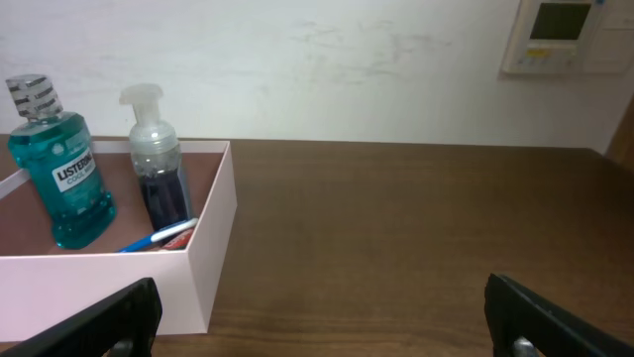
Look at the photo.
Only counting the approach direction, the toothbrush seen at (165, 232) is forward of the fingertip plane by 203mm.
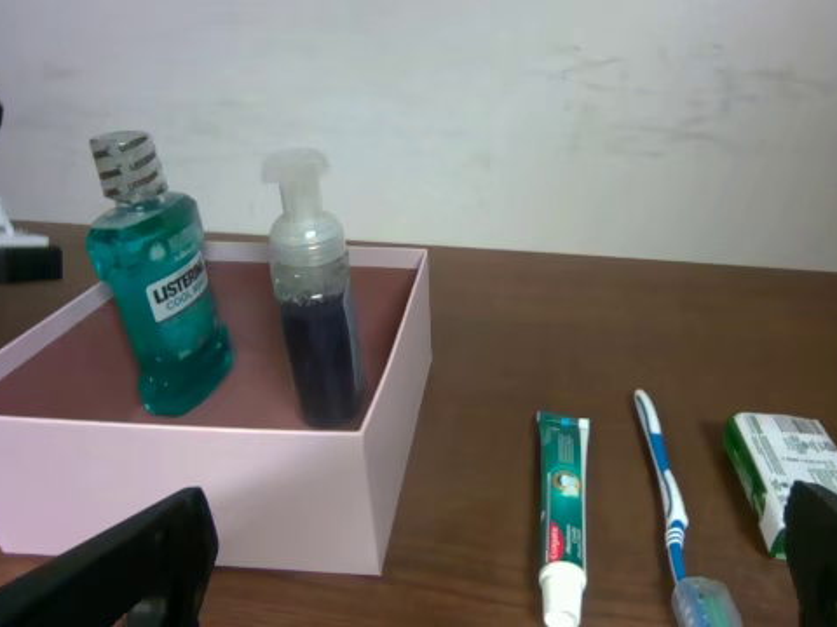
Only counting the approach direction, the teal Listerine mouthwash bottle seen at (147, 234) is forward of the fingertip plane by 236mm.
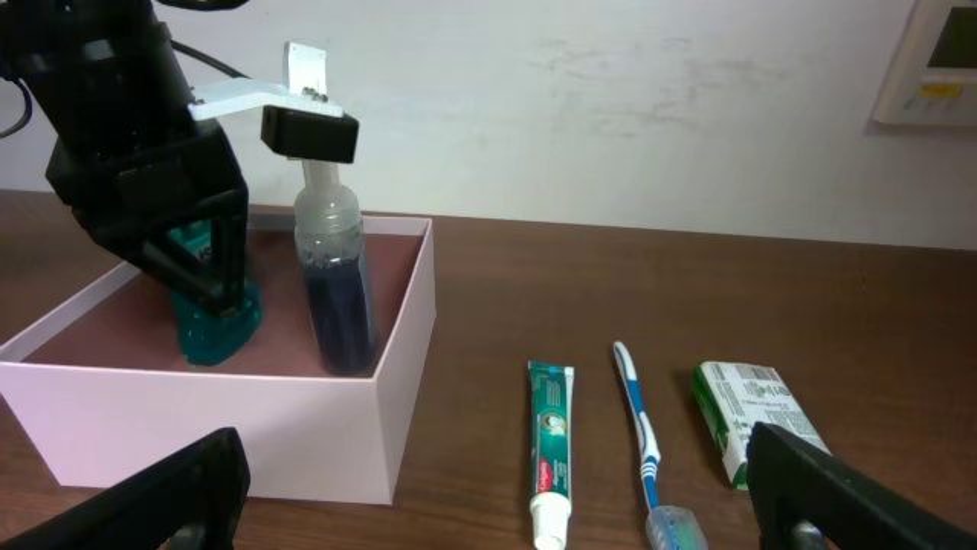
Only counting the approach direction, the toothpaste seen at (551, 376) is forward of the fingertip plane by 221mm.
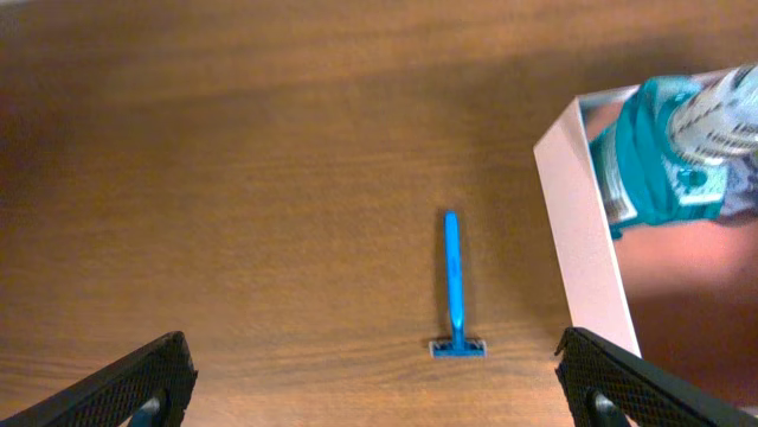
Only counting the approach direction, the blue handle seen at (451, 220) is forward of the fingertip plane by 212mm.
